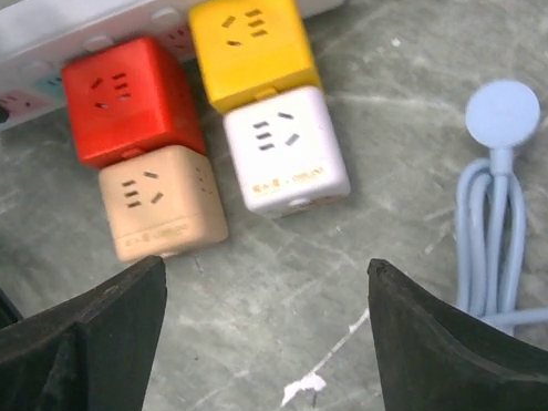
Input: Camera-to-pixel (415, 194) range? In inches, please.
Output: 11.5
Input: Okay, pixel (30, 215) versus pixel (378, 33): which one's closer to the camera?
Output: pixel (378, 33)
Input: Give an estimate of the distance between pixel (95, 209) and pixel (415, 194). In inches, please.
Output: 8.9
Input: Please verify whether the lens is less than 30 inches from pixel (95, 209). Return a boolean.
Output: true
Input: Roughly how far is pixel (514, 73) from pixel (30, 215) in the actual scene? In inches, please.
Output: 13.9
